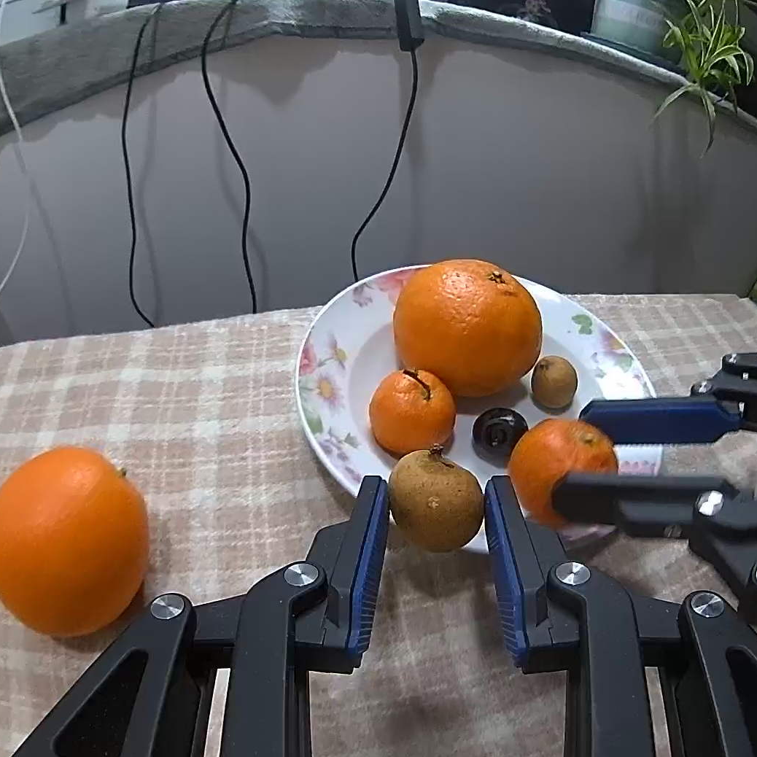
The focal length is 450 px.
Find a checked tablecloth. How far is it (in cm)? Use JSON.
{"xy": [191, 415], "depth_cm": 19.6}
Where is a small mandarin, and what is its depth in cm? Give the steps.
Location: (411, 411)
Endpoints: (368, 420), (455, 404)
Size in the image = sqrt((455 - 368)**2 + (420 - 404)**2) = 88 px
Physical size ~ 3.7 cm
Depth = focal length * physical size / size in the image = 450 * 3.7 / 88 = 18.9 cm
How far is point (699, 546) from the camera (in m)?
0.10
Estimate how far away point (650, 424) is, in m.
0.15
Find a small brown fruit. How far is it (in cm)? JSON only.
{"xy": [437, 500], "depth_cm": 11.2}
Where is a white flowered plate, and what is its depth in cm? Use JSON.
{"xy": [330, 371], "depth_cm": 19.9}
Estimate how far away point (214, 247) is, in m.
0.39
